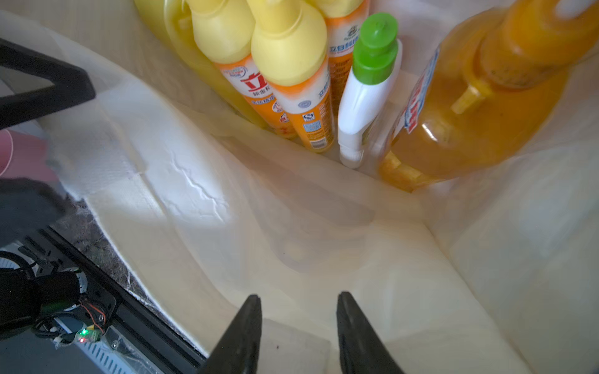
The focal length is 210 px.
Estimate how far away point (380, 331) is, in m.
0.125
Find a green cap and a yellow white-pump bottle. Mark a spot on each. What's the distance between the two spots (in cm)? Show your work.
Green cap: at (375, 50), depth ~ 13.2 cm
Yellow white-pump bottle: at (290, 48), depth ~ 13.0 cm
Difference across the image ~ 5.4 cm
Depth difference = 13.2 - 13.0 = 0.2 cm
Distance = sqrt(difference across the image**2 + depth difference**2) = sqrt(5.4**2 + 0.2**2) = 5.4 cm
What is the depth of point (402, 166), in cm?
21.7
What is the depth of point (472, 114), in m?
0.121
